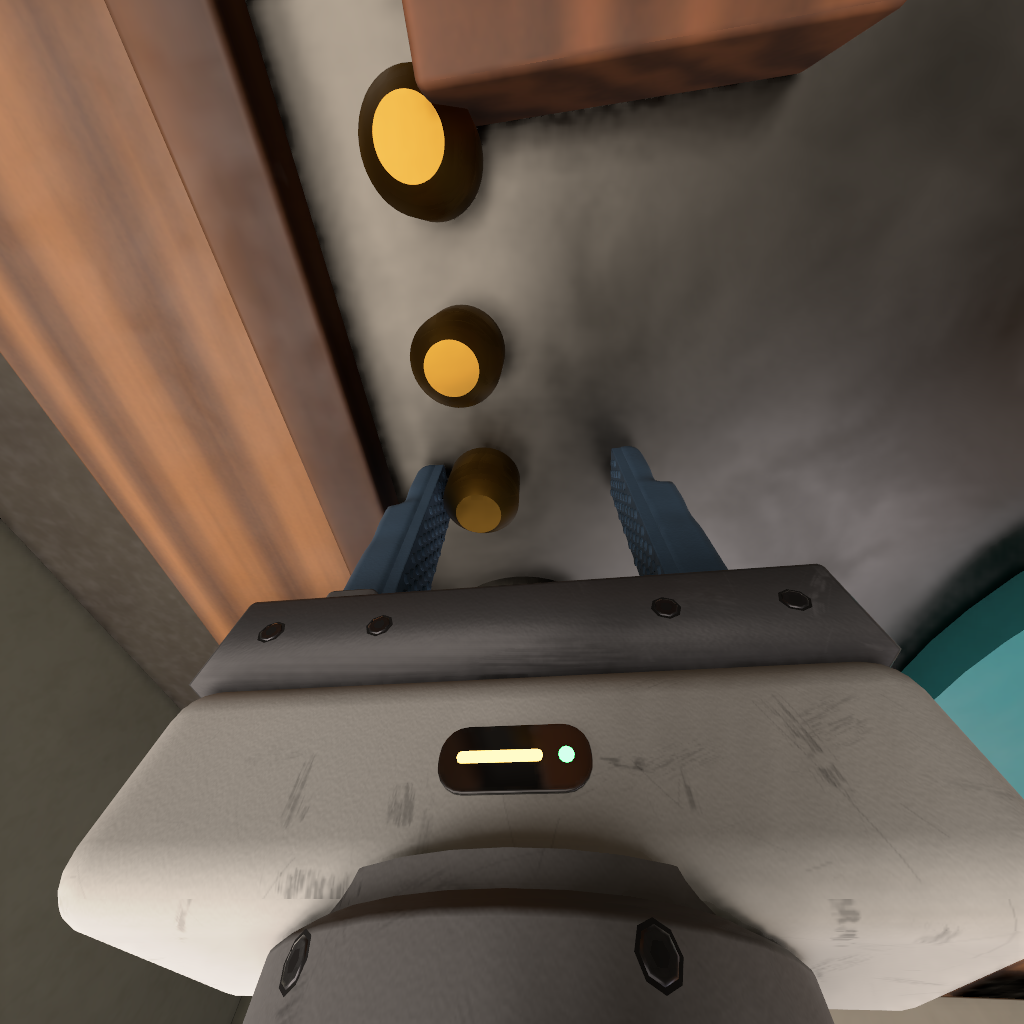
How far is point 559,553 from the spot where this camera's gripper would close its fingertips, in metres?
0.042

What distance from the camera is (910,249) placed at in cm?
11.9

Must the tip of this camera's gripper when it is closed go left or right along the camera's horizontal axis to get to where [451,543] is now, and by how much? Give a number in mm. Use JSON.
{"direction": "left", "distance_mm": 34}

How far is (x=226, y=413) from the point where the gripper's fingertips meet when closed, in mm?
145

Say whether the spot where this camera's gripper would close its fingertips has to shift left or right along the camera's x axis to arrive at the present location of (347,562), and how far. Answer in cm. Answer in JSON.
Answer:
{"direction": "left", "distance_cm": 7.5}

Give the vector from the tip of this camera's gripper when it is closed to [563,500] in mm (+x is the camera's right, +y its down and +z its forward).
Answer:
(15, 9, 7)

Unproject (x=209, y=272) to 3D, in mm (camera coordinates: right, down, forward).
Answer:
(-117, -93, 158)

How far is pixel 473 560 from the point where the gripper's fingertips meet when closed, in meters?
0.051

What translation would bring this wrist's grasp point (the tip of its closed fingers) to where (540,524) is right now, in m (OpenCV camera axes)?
(0.006, 0.019, 0.014)

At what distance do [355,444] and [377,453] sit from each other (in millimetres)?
14

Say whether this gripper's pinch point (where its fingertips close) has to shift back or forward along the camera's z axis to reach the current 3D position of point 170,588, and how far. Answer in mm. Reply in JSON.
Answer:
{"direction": "forward", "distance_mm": 1229}

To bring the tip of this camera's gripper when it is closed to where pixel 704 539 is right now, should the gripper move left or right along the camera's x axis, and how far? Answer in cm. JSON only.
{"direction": "right", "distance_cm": 4.2}

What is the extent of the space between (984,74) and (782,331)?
6.4 cm

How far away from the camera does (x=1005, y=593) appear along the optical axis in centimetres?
17.7

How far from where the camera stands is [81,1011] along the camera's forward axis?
1370 millimetres

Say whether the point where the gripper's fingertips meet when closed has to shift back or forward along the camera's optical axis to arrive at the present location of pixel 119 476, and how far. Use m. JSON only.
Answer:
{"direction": "forward", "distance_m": 0.047}

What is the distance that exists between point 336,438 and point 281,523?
11.1cm

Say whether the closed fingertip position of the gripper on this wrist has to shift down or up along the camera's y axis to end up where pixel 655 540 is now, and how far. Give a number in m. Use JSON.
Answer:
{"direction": "down", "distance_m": 0.021}

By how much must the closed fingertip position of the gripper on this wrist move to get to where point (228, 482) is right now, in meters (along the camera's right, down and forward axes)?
(-0.152, -0.002, 0.047)

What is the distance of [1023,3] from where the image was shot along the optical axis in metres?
0.093
